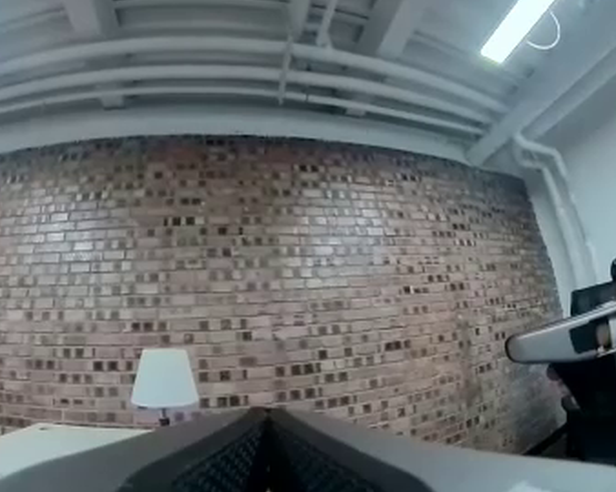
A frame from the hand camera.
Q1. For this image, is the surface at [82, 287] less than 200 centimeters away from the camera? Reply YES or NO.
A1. YES

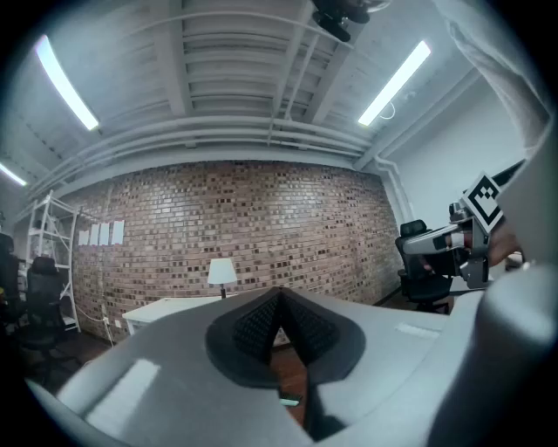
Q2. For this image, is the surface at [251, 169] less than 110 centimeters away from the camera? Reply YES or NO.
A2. NO

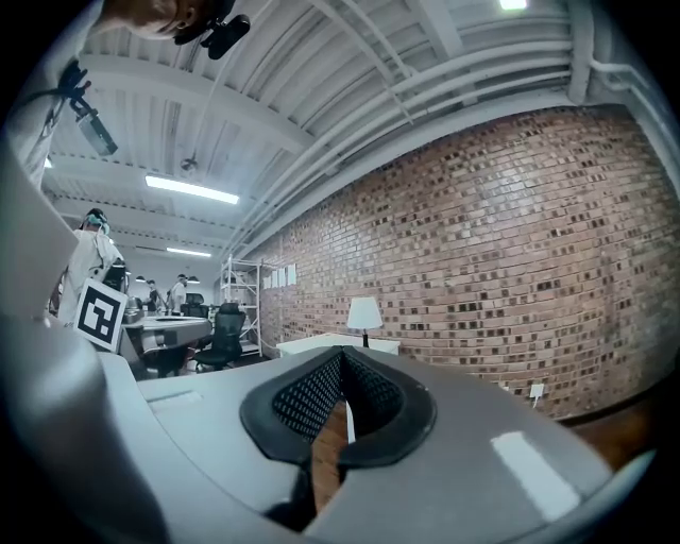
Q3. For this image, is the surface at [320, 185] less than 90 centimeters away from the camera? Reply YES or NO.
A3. NO

